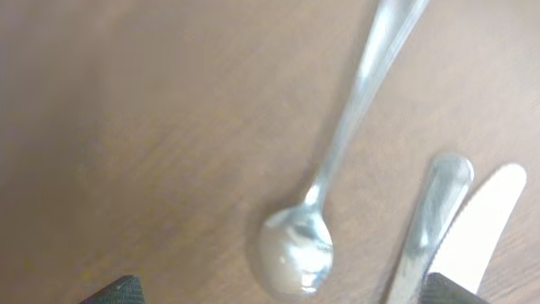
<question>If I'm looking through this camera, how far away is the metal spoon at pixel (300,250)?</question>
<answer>From the viewpoint of this photo, the metal spoon at pixel (300,250) is 186 mm away.</answer>
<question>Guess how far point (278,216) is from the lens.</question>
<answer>From the viewpoint of this photo, point (278,216) is 191 mm away.</answer>
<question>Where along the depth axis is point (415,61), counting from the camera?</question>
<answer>The photo places point (415,61) at a depth of 161 mm.</answer>
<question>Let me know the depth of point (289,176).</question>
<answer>Point (289,176) has a depth from the camera of 189 mm.</answer>
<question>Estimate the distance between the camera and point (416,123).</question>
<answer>Seen from the camera, point (416,123) lies at a depth of 163 mm.</answer>
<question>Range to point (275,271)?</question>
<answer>Seen from the camera, point (275,271) lies at a depth of 196 mm.</answer>
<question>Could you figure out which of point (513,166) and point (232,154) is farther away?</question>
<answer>Of point (513,166) and point (232,154), the one sitting further away is point (232,154).</answer>
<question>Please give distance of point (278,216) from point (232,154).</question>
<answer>Measured in 3D, the distance from point (278,216) to point (232,154) is 43 mm.</answer>
